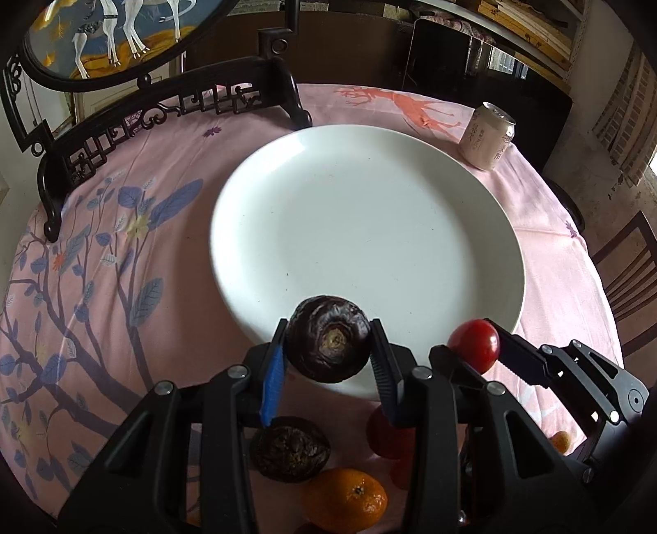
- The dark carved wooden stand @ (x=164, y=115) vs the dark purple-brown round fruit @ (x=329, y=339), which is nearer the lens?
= dark purple-brown round fruit
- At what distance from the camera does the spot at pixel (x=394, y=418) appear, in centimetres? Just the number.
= 6.6
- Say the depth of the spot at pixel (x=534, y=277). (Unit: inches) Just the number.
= 8.1
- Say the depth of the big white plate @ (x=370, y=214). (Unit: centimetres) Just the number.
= 21.5
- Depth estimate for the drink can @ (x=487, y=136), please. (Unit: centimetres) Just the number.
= 25.4
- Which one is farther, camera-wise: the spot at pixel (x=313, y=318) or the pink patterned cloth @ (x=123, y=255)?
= pink patterned cloth @ (x=123, y=255)
